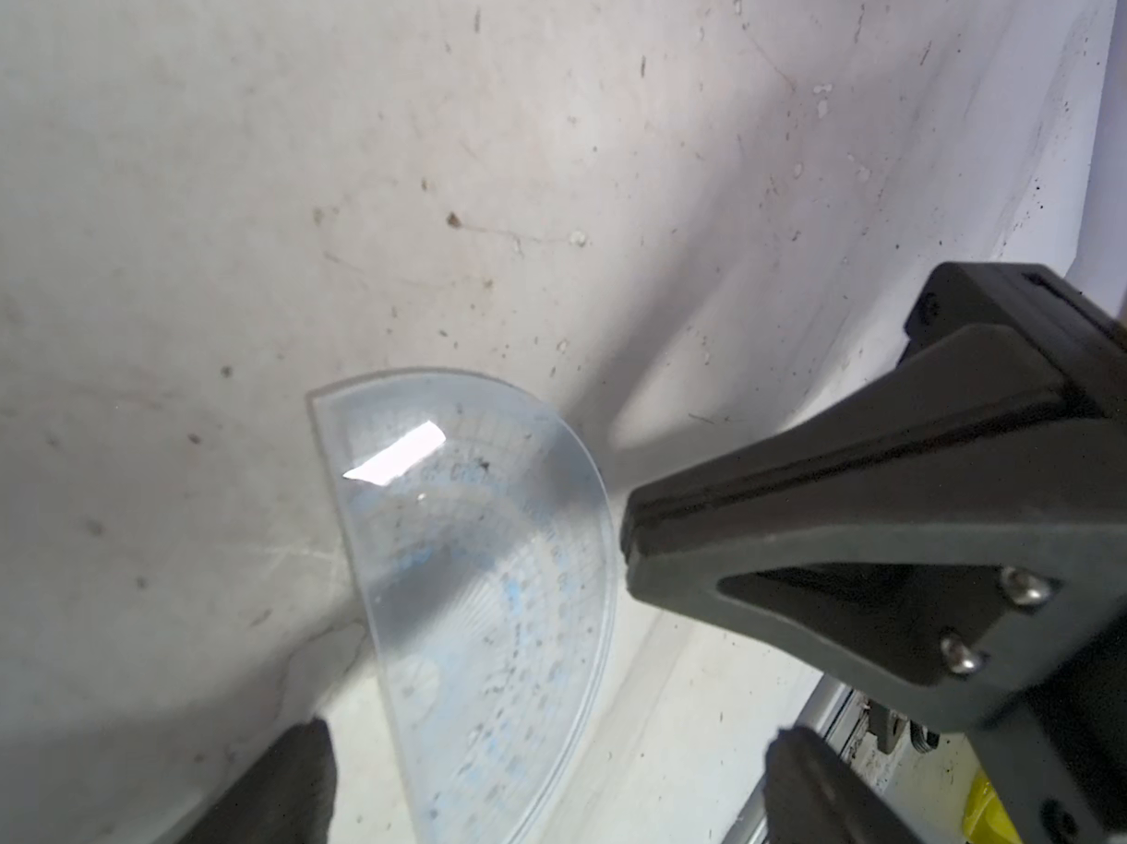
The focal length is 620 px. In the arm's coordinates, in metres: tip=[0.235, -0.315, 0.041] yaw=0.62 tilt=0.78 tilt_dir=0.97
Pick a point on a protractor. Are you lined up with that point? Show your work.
Protractor: at (478, 630)
Where the gripper would land, going straight down: (454, 674)
Gap right in the picture ~ 0.005 m
Gap up in the picture ~ 0.006 m
Picture right, in the arm's axes = (cos(yaw), sin(yaw)) = (cos(0.62), sin(0.62)) = (0.814, 0.581)
Picture up, in the arm's axes = (-sin(yaw), cos(yaw)) = (-0.581, 0.814)
Move = gap right * picture right + gap up * picture up = 0.005 * (0.814, 0.581) + 0.006 * (-0.581, 0.814) = (0.001, 0.008) m
Target = tip + move = (0.235, -0.315) + (0.001, 0.008) = (0.236, -0.307) m
Distance to move = sqrt(0.001**2 + 0.008**2) = 0.008 m
Lined up (within 0.02 m)? 0.008 < 0.02, so yes
